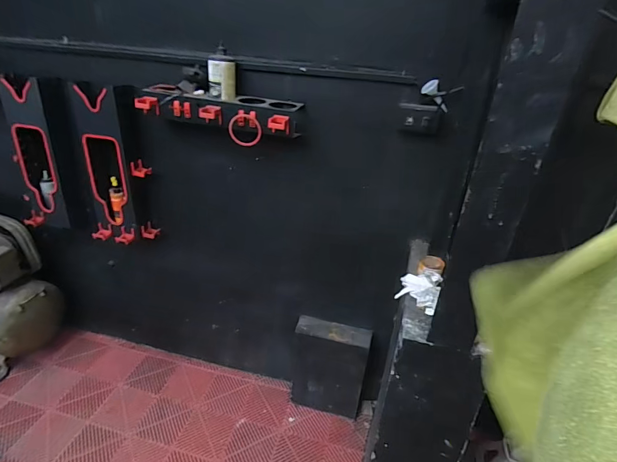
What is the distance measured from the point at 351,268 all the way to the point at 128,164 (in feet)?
3.055

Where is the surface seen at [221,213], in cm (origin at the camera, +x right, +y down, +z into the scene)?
(-36.4, -7.2, 152.5)

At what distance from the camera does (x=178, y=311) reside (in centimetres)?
175.7

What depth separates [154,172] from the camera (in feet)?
4.589

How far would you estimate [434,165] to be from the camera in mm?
1112

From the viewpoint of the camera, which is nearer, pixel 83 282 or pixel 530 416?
pixel 530 416

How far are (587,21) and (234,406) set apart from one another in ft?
5.540

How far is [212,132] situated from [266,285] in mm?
684

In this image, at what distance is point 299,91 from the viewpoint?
3.897 ft

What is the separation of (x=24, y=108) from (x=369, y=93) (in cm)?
126.7

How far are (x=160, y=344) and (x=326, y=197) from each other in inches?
45.62

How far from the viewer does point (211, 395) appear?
1.637m

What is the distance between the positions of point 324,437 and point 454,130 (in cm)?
128.5

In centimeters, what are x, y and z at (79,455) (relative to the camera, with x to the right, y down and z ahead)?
(-86.5, 84.8, 137.5)

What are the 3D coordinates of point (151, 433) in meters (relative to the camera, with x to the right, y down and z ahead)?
(-0.635, 0.821, 1.471)

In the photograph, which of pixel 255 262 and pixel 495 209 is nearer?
pixel 495 209

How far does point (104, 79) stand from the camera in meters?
1.380

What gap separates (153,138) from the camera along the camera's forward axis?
4.380ft

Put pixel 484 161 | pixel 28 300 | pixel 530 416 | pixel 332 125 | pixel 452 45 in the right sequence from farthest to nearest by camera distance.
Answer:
pixel 28 300, pixel 332 125, pixel 452 45, pixel 484 161, pixel 530 416

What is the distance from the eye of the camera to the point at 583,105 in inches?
37.58

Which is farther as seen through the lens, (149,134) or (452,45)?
(149,134)

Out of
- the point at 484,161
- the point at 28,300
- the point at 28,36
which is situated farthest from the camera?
the point at 28,300

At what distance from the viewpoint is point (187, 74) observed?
1177mm
